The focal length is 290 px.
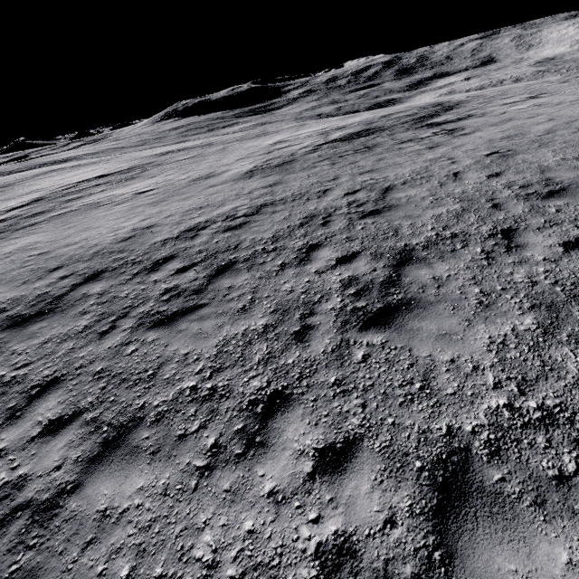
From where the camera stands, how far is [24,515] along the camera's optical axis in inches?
134

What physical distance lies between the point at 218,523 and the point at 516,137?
49.4 ft

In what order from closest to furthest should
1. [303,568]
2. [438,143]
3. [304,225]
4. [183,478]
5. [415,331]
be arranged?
1. [303,568]
2. [183,478]
3. [415,331]
4. [304,225]
5. [438,143]

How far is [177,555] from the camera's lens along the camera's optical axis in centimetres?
282

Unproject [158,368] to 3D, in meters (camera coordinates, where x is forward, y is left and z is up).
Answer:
(4.85, 2.19, -1.33)

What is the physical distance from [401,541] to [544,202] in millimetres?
7662

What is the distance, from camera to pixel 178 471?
3.45 metres

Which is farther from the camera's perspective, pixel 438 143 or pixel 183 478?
pixel 438 143

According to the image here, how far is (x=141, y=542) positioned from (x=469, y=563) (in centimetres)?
308

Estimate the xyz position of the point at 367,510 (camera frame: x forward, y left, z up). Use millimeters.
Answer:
(2814, -761, -2150)

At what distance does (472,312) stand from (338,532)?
3532 mm

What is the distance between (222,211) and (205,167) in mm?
10763

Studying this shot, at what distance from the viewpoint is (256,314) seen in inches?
216

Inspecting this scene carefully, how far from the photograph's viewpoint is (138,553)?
2.89 metres

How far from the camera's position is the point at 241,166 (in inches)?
686

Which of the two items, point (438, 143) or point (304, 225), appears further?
point (438, 143)

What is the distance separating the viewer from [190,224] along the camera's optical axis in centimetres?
1007

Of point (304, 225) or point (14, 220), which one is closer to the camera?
point (304, 225)

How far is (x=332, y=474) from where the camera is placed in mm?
3117

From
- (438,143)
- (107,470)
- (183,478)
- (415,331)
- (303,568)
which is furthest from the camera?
(438,143)

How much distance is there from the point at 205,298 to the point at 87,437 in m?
3.03

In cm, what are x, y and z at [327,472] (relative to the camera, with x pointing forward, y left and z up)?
(314, -42, -199)

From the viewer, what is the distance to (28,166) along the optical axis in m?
79.1
